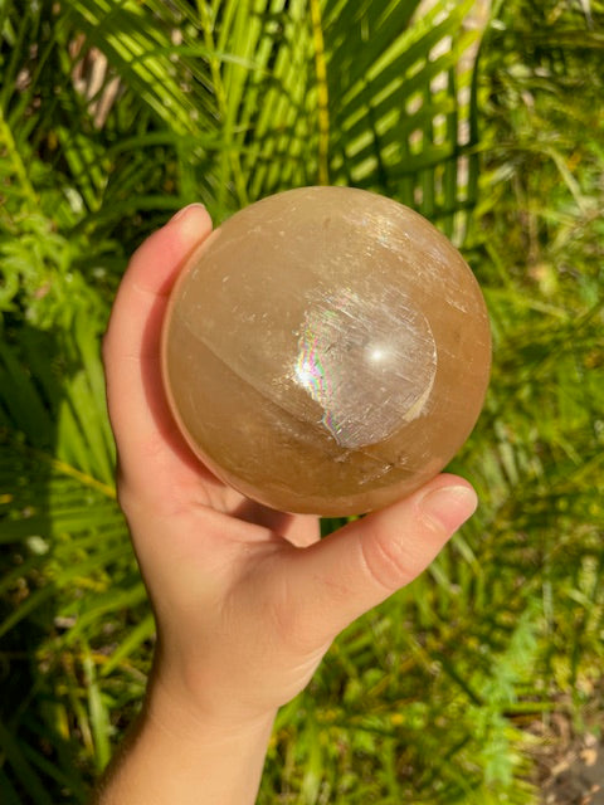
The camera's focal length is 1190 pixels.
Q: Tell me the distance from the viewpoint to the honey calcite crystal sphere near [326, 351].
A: 35.2 centimeters.
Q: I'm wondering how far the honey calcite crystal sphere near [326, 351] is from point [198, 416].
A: 5.0 centimeters.
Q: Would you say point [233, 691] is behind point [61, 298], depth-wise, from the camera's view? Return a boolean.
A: False
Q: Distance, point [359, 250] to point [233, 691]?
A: 15.3 centimeters.
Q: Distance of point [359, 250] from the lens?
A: 36.2 centimeters.
